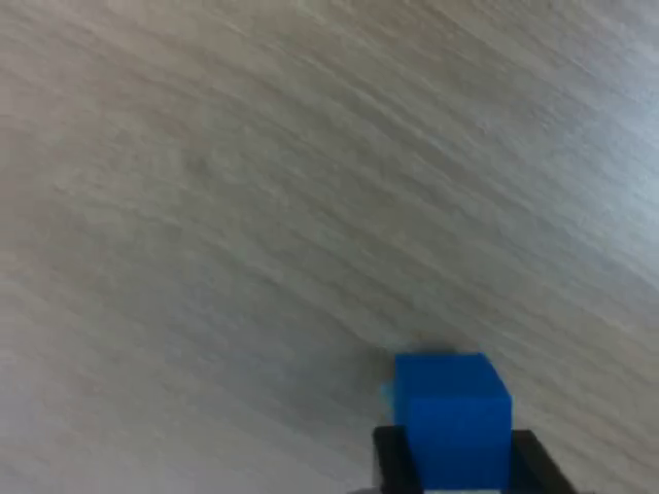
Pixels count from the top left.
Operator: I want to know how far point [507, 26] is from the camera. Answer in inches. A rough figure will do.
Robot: 6 in
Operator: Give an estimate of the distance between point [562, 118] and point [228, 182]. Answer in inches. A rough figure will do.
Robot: 3 in
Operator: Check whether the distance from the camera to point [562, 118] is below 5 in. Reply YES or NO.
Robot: NO
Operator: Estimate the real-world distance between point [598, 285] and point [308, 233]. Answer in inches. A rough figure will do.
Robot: 3 in
